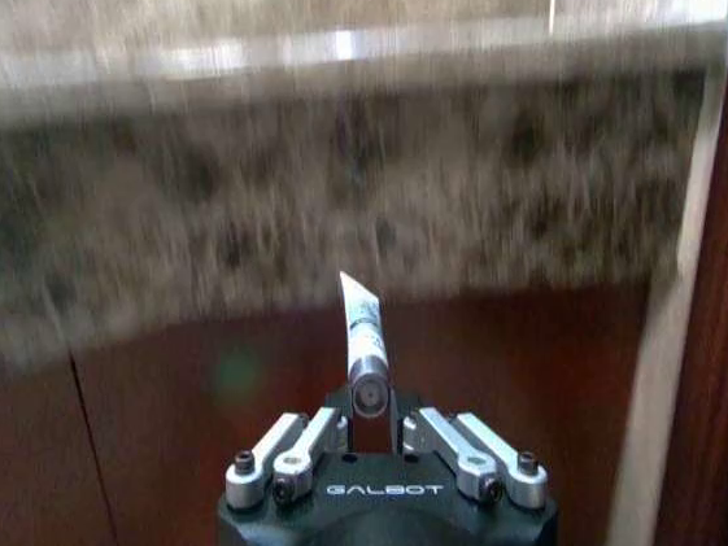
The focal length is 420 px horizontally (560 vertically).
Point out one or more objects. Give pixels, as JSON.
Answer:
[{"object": "tube", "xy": [362, 331]}]

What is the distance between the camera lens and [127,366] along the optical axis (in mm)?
392

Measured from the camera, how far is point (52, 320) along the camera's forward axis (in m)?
0.411

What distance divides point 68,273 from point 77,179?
0.072 metres

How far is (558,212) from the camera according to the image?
0.362 meters

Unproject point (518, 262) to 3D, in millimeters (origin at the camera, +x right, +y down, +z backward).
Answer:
(135, -7, -376)

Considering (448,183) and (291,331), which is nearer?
(448,183)

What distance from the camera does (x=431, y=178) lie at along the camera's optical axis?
34.5cm

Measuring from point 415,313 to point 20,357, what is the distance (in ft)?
1.272

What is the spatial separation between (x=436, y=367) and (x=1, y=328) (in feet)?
1.384

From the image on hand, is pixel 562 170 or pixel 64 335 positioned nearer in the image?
pixel 562 170

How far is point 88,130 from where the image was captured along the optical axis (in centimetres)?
38.5

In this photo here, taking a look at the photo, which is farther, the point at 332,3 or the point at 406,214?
the point at 332,3

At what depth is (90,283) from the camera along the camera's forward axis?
0.416 metres

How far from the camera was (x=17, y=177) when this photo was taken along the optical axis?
370 millimetres

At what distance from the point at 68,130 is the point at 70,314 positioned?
0.457 ft

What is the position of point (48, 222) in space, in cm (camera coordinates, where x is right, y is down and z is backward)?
(-30.2, -3.6, -39.0)

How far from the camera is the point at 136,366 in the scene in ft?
1.285
